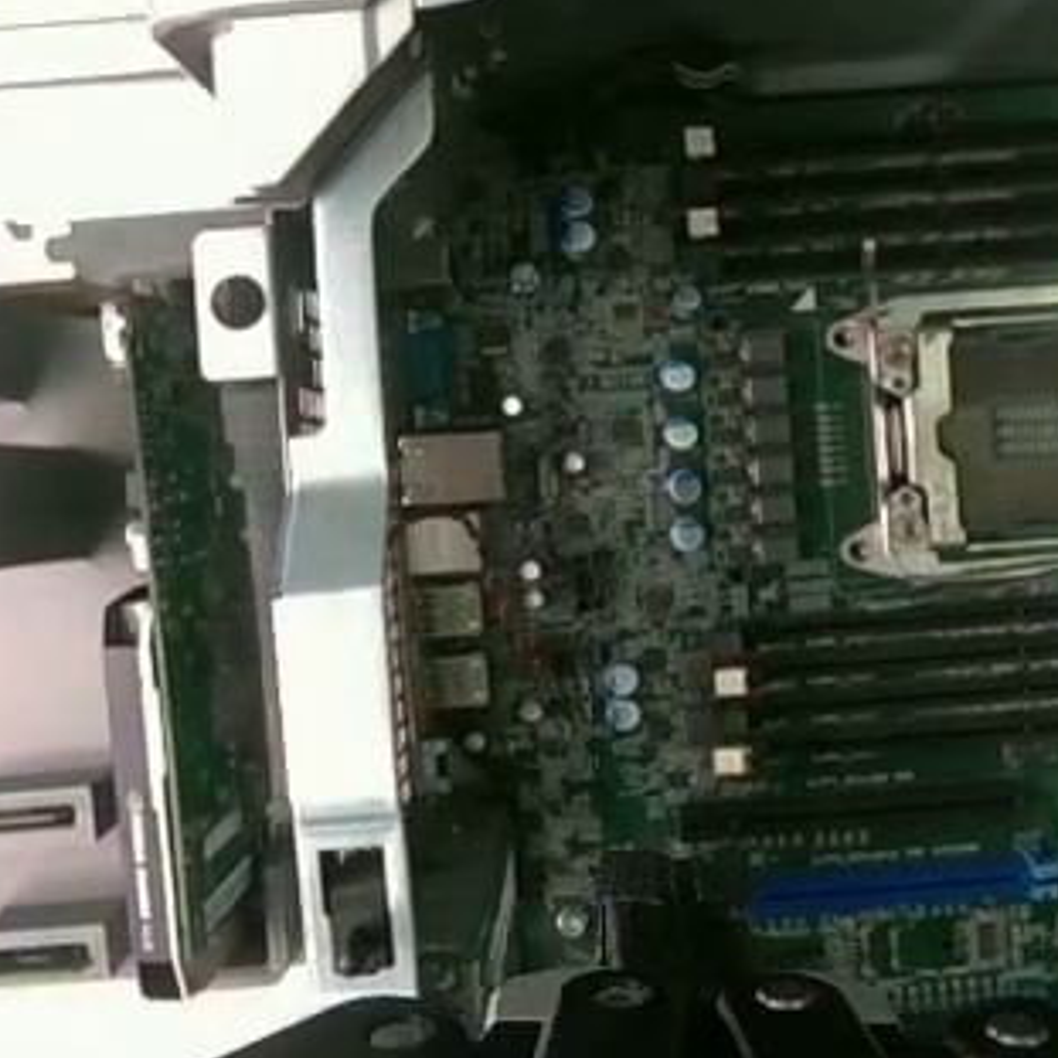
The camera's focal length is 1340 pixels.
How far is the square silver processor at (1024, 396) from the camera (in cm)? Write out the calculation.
Physical size ~ 7.2 cm
Opposite edges: (1018, 292), (1036, 566)
Size in pixels = sqrt((1036 - 1018)**2 + (566 - 292)**2) = 275 px
Depth = focal length * physical size / size in pixels = 1340 * 7.2 / 275 = 35.1 cm
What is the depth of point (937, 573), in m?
0.352
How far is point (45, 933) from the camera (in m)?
0.344
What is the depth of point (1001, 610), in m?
0.352
